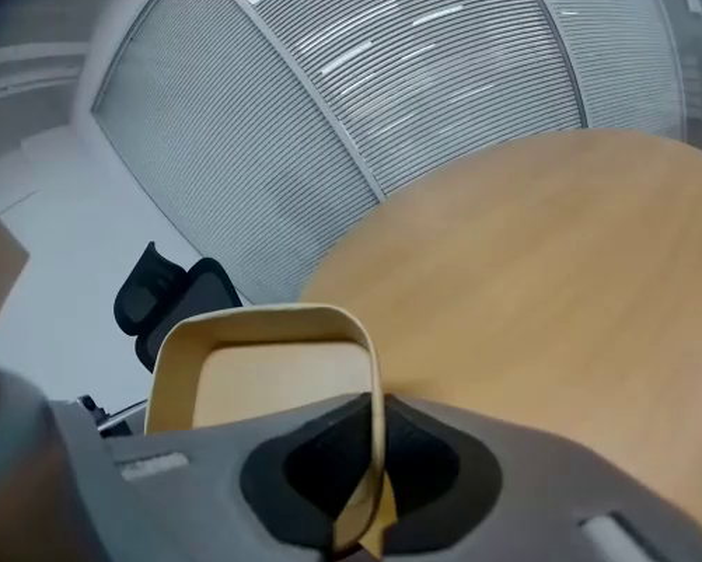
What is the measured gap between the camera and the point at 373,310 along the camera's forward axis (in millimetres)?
359

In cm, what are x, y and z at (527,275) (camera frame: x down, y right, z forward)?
(-1.0, 22.2, 21.7)

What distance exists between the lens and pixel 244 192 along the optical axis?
1077 millimetres

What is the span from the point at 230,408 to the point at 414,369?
19.2 cm

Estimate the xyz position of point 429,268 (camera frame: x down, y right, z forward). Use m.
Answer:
(-0.023, 0.136, 0.352)

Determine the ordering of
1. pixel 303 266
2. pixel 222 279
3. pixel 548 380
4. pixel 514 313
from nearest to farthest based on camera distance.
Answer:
pixel 548 380 → pixel 514 313 → pixel 222 279 → pixel 303 266

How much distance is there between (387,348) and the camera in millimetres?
277

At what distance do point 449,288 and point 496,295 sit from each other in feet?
0.236

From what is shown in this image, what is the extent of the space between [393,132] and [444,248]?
767 mm

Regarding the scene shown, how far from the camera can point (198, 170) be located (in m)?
1.012

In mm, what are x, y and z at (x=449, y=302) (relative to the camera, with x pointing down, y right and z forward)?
(28, 134, 270)

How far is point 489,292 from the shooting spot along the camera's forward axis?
0.238 m

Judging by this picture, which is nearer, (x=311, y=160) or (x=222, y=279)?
(x=222, y=279)

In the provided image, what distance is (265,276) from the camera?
1.395 metres

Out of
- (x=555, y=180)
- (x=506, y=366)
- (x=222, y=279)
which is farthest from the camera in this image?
(x=222, y=279)

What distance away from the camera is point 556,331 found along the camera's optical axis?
15.0cm

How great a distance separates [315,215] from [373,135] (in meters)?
0.492

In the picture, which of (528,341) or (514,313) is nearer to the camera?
(528,341)

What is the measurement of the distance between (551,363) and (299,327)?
0.223 meters

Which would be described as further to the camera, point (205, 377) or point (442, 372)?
point (442, 372)

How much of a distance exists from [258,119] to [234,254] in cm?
81.4

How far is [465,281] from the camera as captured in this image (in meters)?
0.279

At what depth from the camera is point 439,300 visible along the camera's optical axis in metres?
0.284
